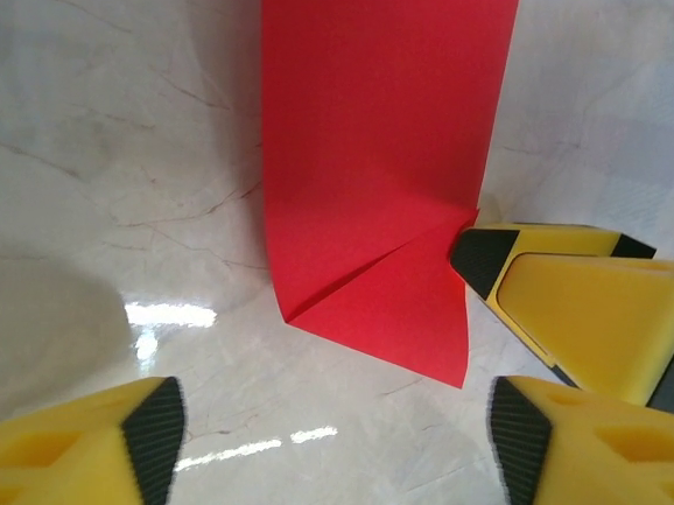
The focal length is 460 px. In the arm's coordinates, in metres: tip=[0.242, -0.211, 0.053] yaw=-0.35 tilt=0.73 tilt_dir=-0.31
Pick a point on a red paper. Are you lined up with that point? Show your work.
Red paper: pixel (386, 37)
Spot straight below the gripper: (239, 320)
Offset right in the picture ≈ 0.045 m
Offset up in the picture ≈ 0.065 m
Picture right, in the arm's axes = (cos(yaw), sin(yaw)) = (cos(-0.35), sin(-0.35)) = (0.939, -0.343)
Picture up, in the arm's axes = (-sin(yaw), cos(yaw)) = (0.343, 0.939)
Move = offset right · picture right + offset up · picture up = 0.045 · (0.939, -0.343) + 0.065 · (0.343, 0.939) = (0.065, 0.046) m
Goal = tip + move = (0.242, -0.211) + (0.065, 0.046) = (0.307, -0.165) m
Length of the move = √(0.065² + 0.046²) = 0.080 m
Lined up (within 0.02 m)? 0.080 ≥ 0.02, so no
